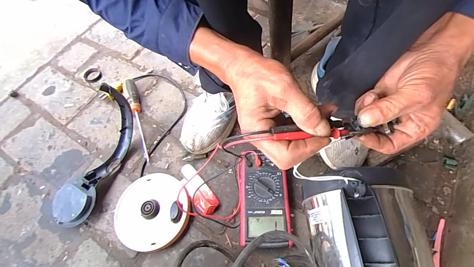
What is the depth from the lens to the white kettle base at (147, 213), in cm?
45.4
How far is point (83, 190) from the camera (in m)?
0.43
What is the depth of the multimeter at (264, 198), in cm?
44.5
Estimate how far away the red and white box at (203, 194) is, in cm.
47.0
